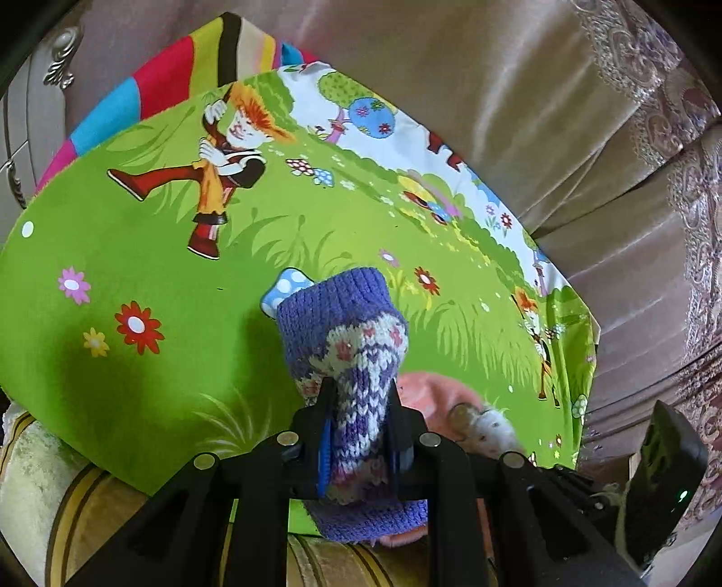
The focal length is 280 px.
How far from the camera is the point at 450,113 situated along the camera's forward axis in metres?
0.410

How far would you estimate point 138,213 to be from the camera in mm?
143

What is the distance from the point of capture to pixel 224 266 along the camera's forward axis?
0.608 ft

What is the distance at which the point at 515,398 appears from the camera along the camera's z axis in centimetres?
32.3

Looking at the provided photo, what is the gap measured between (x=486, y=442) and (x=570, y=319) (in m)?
0.568

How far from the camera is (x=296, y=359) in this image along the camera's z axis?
127 mm

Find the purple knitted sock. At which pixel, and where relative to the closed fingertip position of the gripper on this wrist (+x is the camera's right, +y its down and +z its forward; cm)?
(348, 361), offset (-0.3, -1.6, -2.9)

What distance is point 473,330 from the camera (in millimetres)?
329

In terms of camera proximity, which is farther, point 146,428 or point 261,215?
point 261,215

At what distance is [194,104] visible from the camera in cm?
17.6

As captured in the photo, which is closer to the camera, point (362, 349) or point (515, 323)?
point (362, 349)

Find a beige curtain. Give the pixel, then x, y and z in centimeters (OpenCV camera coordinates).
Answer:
(519, 103), at (30.0, -38.1, 33.5)

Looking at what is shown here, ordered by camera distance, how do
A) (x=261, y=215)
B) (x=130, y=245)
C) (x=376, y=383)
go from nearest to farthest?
(x=376, y=383), (x=130, y=245), (x=261, y=215)

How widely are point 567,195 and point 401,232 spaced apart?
48.5cm

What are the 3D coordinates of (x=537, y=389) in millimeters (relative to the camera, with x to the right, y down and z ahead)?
(301, 129, 377)

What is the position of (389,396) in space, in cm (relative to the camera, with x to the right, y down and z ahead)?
(1.2, 3.1, 9.7)

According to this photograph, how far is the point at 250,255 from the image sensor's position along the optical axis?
0.202 m

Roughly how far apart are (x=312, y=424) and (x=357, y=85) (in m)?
0.565

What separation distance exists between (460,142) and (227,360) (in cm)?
57.2

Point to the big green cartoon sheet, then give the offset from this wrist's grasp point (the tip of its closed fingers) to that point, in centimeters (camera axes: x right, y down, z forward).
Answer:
(136,279), offset (-14.0, -5.5, 0.5)
